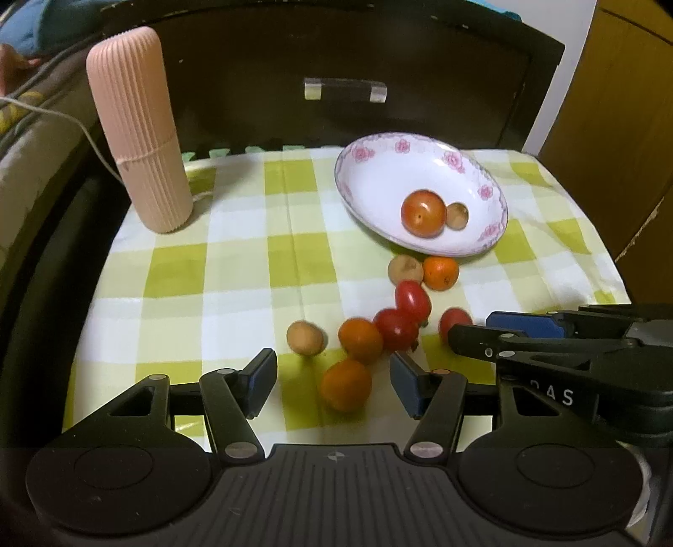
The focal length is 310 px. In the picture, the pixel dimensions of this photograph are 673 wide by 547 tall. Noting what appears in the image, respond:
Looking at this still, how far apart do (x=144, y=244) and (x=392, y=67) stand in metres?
0.325

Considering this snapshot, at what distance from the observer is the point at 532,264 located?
0.978ft

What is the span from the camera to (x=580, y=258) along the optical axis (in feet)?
0.986

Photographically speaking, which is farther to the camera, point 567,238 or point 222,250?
point 567,238

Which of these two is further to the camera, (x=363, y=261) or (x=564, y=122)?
(x=564, y=122)

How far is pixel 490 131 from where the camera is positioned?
0.363 m

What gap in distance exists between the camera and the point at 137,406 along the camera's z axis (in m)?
0.076

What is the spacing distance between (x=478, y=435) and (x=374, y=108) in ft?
1.169

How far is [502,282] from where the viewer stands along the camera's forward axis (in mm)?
282

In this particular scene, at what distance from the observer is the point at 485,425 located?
0.679ft

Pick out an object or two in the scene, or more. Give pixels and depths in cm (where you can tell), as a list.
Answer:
- cable (69, 117)
- small brown fruit (457, 216): 28.6 cm
- large tomato (422, 213): 26.8 cm
- metal handle (345, 90): 29.6 cm
- tall pink ribbed container (139, 130): 17.9 cm
- white floral plate (378, 177): 33.4 cm

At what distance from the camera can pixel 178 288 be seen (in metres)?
0.245

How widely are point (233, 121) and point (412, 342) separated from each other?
12.38 inches

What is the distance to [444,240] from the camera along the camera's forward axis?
0.295 m

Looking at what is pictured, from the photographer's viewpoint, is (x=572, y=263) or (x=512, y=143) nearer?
(x=572, y=263)

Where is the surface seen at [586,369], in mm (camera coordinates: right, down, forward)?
(88, 30, 82)

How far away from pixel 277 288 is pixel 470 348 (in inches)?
6.21

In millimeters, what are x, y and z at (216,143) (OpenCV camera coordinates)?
(-149, -178, 346)
